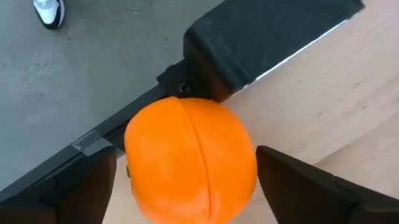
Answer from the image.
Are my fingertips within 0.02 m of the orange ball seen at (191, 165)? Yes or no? no
